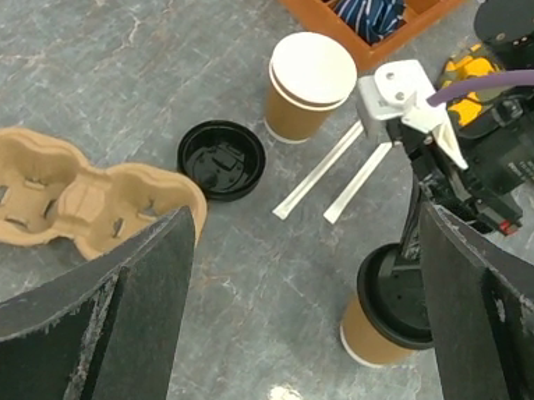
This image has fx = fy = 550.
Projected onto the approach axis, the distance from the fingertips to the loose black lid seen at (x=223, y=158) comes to 28.1 cm.
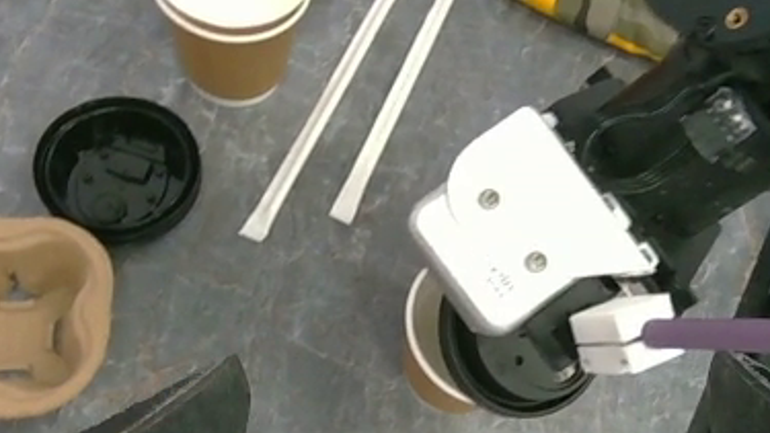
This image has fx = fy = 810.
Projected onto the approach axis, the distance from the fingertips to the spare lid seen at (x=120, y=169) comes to 26.8 cm.
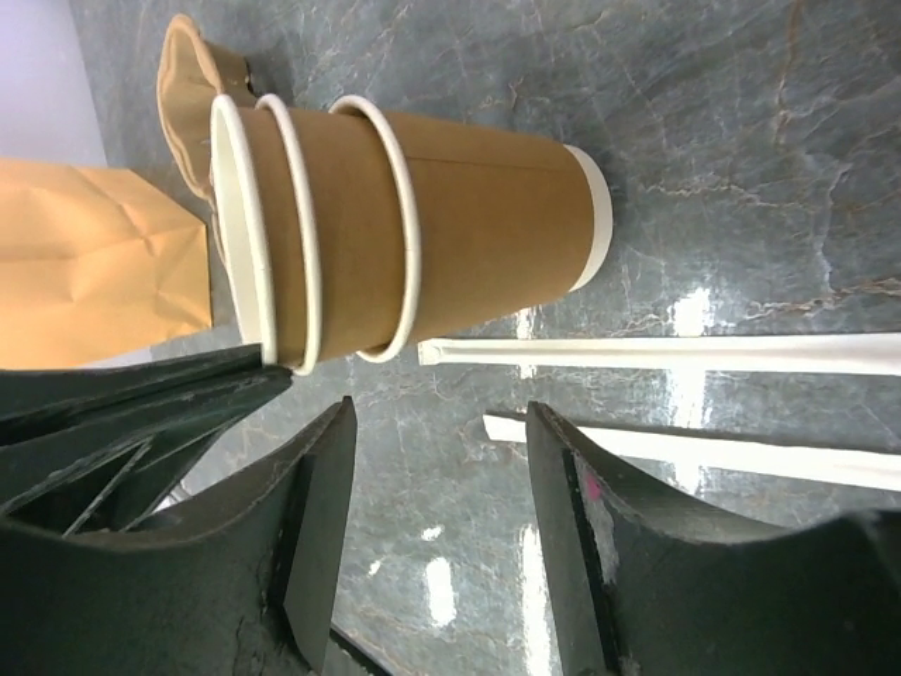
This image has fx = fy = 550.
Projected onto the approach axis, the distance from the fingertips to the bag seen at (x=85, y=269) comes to 25.7 cm.
